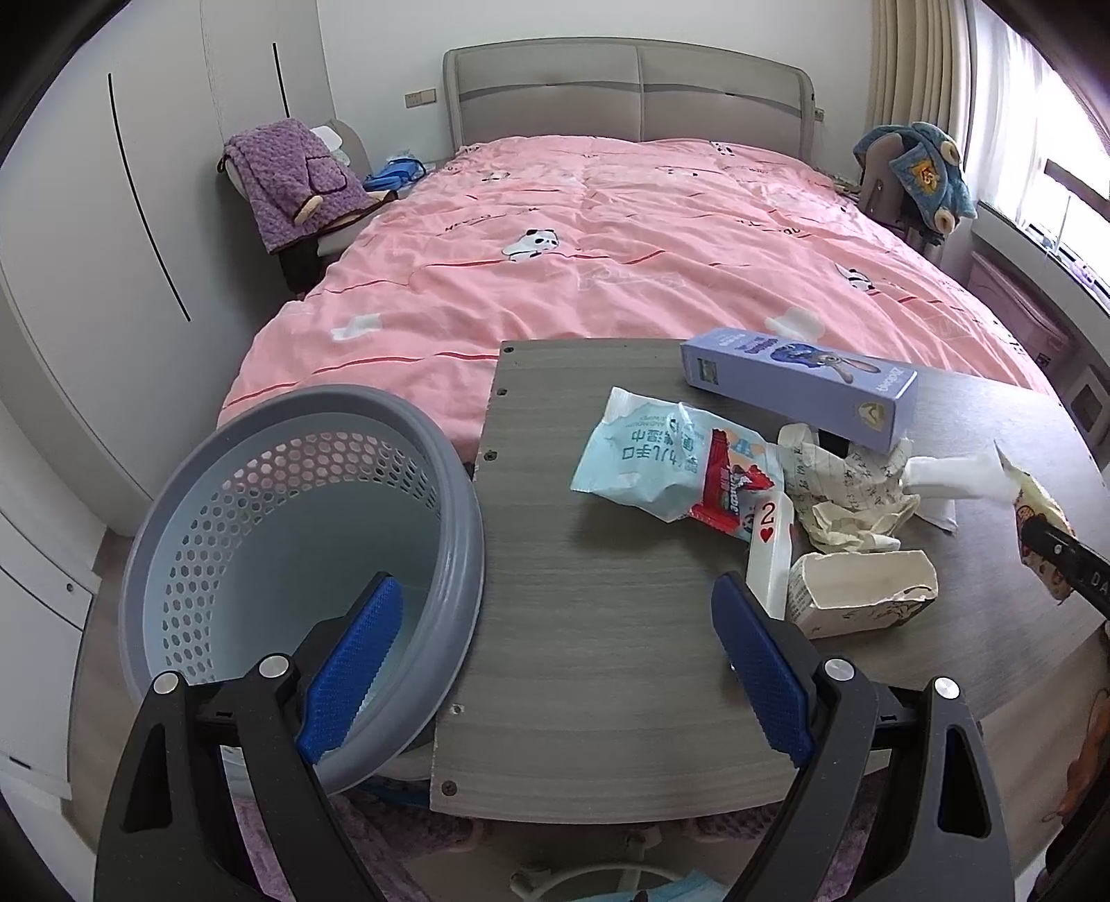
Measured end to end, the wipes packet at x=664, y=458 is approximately 3.5 inches.
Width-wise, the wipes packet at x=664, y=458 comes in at 2.3 inches.
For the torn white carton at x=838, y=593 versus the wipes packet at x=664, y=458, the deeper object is the wipes packet.
